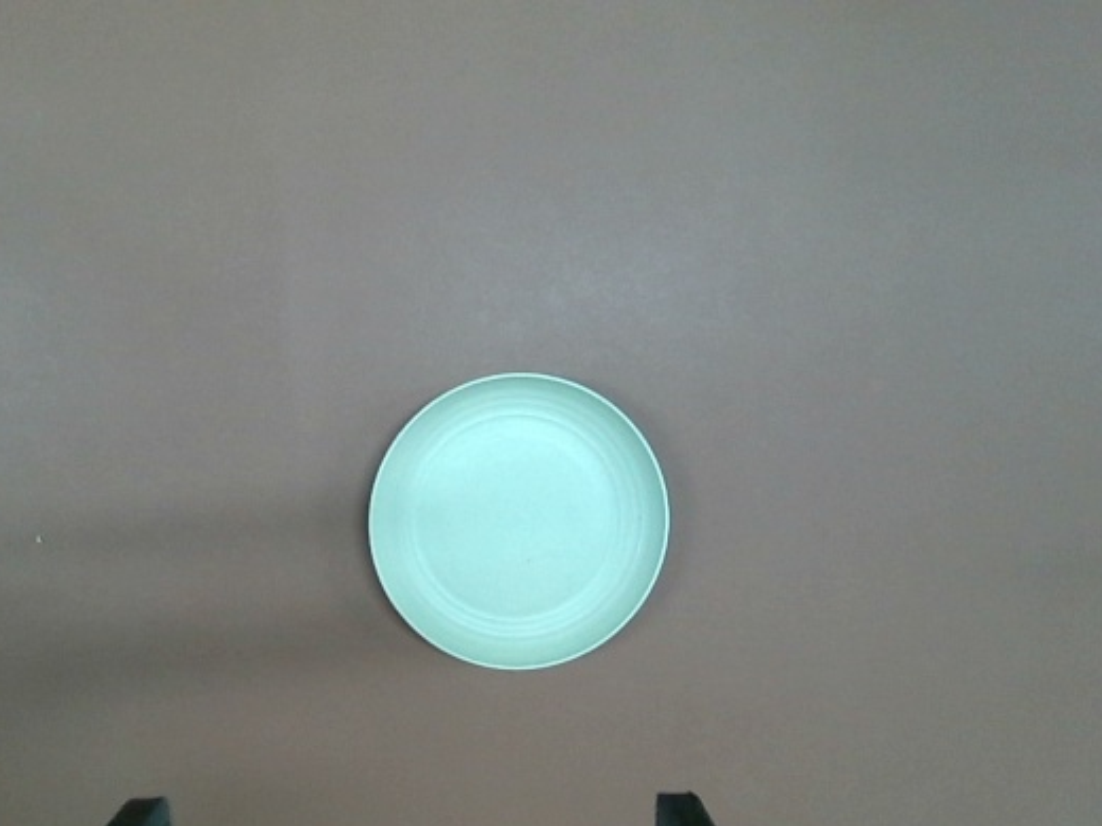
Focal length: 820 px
The green plate less wide than 6 inches?
no

